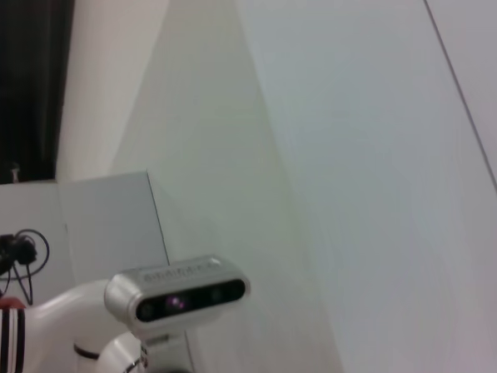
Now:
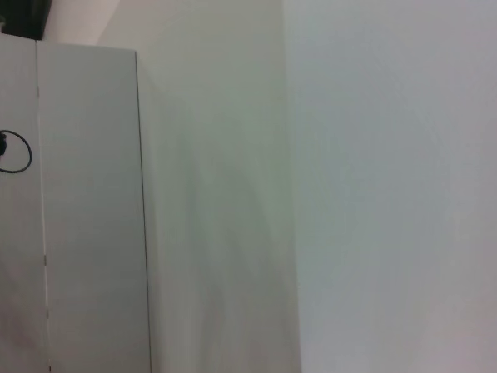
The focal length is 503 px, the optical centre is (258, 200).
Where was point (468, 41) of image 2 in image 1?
[428, 129]
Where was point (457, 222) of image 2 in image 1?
[462, 274]
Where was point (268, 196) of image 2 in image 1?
[299, 279]
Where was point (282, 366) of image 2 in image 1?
out of view
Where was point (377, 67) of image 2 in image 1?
[364, 158]
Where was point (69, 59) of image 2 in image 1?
[93, 191]
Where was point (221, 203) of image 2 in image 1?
[257, 293]
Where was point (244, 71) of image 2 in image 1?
[252, 173]
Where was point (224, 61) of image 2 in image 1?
[233, 167]
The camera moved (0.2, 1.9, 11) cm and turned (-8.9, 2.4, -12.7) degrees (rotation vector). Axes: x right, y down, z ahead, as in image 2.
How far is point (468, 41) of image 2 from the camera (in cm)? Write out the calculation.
Match in image 1: (428, 129)
Lens distortion: small
With the camera's turn undone = (428, 129) rotated by (8.9, -2.4, 12.7) degrees = (430, 87)
Shift in y = 87 - 41 = 46 px
Pixels from centre = 87 - 200 = -113 px
Depth = (focal length * move down - pixels from centre * move ahead) / shift = (503 * 1.9 - (-113) * 11) / 46 = (955.7 - (-1243)) / 46 = 2198.7 / 46 = 47.8 cm
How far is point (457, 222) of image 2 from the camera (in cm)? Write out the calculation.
Match in image 1: (462, 274)
Lens distortion: small
With the camera's turn undone = (462, 274) rotated by (8.9, -2.4, 12.7) degrees = (423, 235)
Shift in x = 423 - 457 = -34 px
Pixels from centre = 423 - 258 = 165 px
Depth = (focal length * move right - pixels from centre * move ahead) / shift = (503 * 0.2 - 165 * 11) / (-34) = (100.6 - 1815) / (-34) = -1714.4 / (-34) = 50.4 cm
